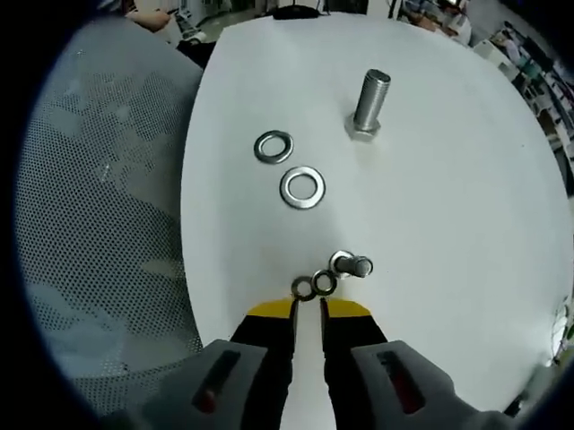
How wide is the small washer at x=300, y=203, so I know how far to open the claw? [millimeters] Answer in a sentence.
A grasp on the small washer at x=300, y=203 requires a jaw opening of about 36 millimeters.
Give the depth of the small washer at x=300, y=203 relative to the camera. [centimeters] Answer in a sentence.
The depth of the small washer at x=300, y=203 is 14.8 centimeters.
